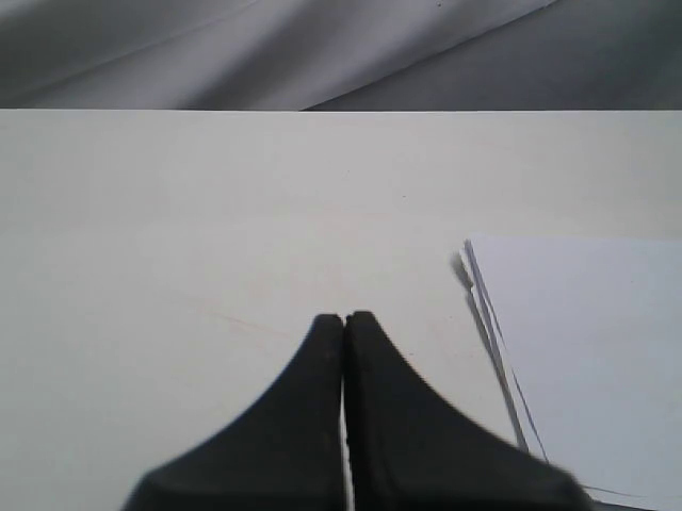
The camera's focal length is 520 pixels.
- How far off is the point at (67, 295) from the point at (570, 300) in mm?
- I'd say 367 millimeters.
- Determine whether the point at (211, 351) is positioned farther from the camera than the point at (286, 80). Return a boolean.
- False
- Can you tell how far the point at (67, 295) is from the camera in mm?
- 388 millimeters, roughly.
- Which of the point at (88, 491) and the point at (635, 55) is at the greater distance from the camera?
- Farther: the point at (635, 55)
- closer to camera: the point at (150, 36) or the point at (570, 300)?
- It looks like the point at (570, 300) is nearer.
